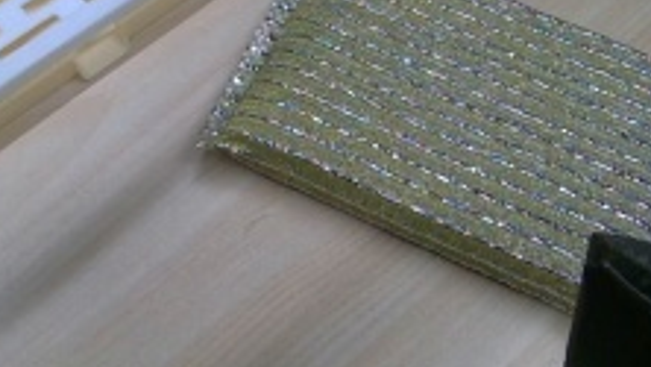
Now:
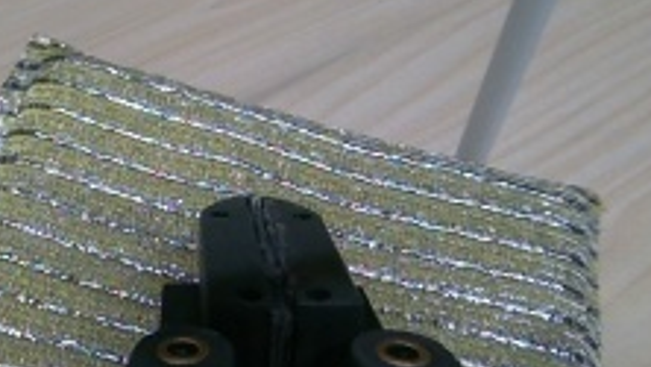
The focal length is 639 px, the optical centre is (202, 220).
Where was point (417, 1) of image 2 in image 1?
out of view
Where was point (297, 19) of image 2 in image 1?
out of view
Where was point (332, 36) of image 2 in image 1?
out of view
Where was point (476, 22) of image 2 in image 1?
out of view
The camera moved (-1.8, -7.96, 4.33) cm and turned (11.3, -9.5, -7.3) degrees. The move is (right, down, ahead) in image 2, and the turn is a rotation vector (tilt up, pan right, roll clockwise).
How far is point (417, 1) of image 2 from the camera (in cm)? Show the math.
Match in image 1: out of view, so can't triangulate
Depth by eye ≈ 26.5 cm
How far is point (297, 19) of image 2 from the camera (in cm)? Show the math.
Match in image 1: out of view, so can't triangulate
Depth by eye ≈ 26.3 cm
